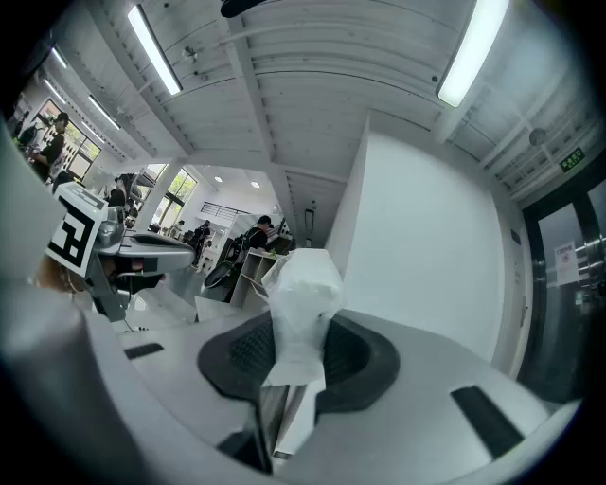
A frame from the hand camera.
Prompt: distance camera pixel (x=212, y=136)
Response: 75.9 inches

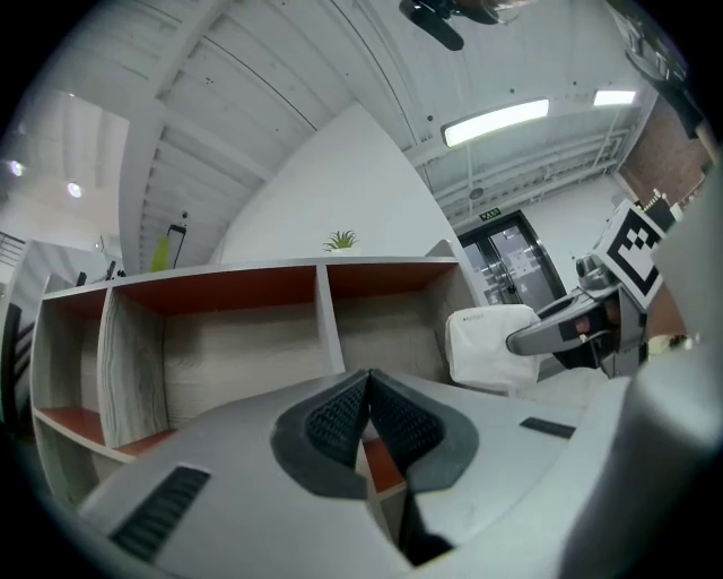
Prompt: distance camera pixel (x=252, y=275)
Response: 7.2 inches

